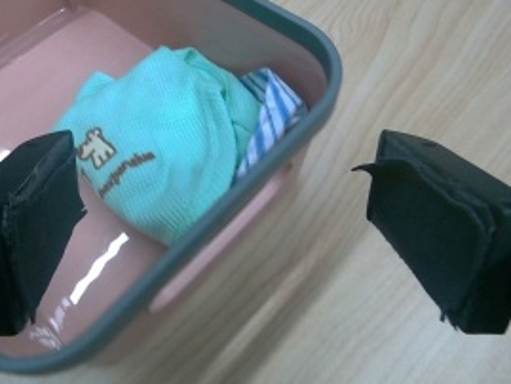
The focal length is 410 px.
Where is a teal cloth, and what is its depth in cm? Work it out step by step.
Position in the image: (160, 122)
Endpoints: (100, 195), (220, 68)
Size in pixels = √((220 - 100)² + (195 - 68)²) = 175 px
Real size ≈ 10.4 cm
Distance from the camera = focal length · real size / size in pixels = 410 · 10.4 / 175 = 24.4 cm
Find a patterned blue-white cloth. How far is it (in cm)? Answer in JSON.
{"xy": [283, 109], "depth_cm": 20.8}
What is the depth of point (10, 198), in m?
0.074
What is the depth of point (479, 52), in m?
0.291
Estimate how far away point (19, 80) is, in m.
0.316
